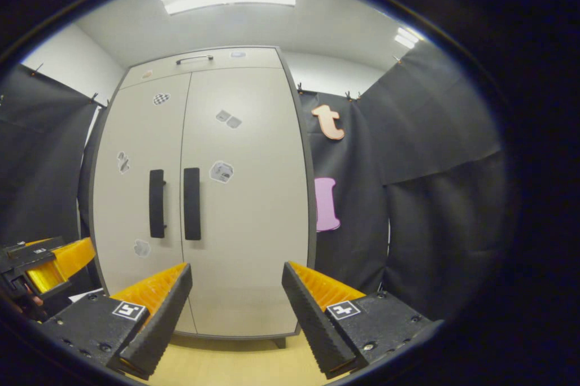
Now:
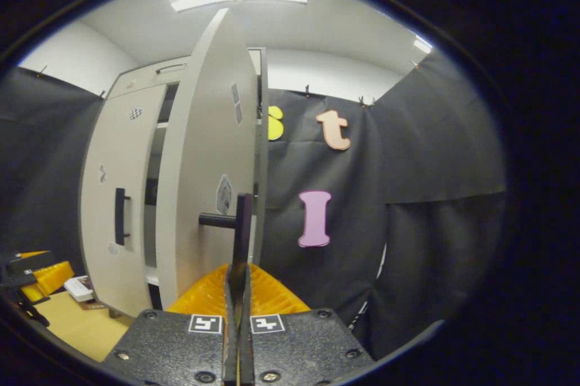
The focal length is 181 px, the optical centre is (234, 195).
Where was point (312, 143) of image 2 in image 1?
[311, 134]
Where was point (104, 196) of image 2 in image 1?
[128, 186]
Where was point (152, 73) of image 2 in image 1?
[171, 64]
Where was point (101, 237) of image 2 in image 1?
[124, 238]
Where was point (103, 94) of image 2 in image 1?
[96, 95]
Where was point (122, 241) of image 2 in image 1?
[162, 233]
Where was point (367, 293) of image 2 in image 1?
[381, 271]
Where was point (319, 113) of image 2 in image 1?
[313, 107]
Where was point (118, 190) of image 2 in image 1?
[154, 172]
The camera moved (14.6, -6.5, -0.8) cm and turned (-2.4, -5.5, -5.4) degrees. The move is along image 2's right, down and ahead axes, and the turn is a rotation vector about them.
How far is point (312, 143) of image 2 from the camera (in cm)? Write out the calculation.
Same point in image 1: (311, 134)
Lens distortion: too large to triangulate
Depth by eye ~ 83.1 cm
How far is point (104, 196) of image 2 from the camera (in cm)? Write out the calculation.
Same point in image 1: (128, 186)
Lens distortion: too large to triangulate
Depth by eye ~ 39.6 cm
